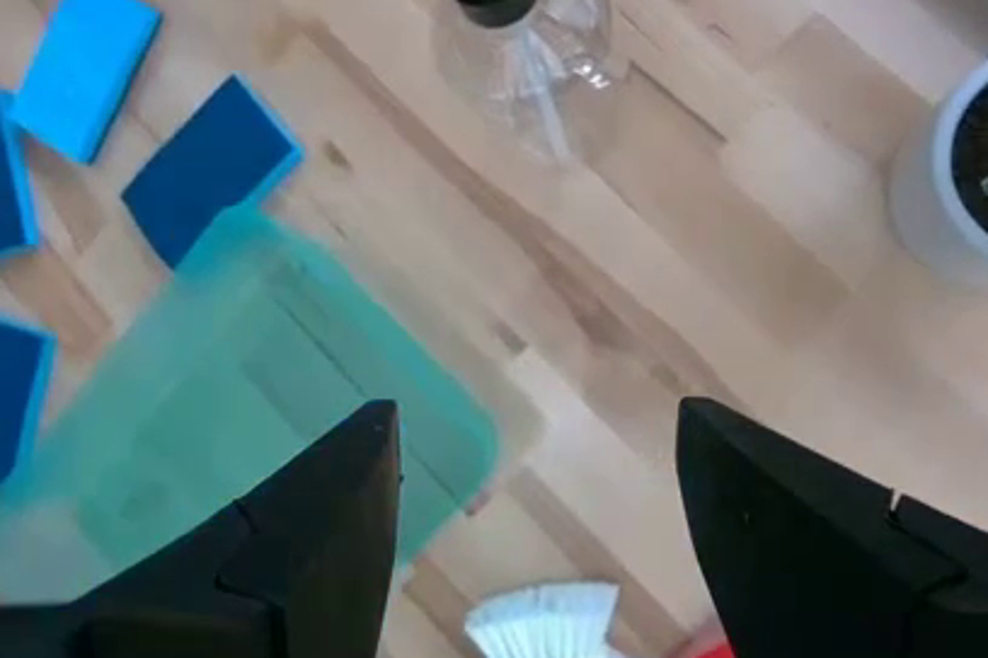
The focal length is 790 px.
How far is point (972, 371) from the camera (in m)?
0.360
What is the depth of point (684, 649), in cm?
38.8
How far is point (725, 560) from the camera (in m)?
0.091
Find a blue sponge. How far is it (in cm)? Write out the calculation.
Pixel: (228, 156)
Edges: (144, 233), (273, 112)
Span in pixels = sqrt((273 - 144)^2 + (233 - 112)^2) = 177 px
Actual span ≈ 10.7 cm
Depth = focal length * actual span / span in pixels = 790 * 10.7 / 177 = 47.8 cm
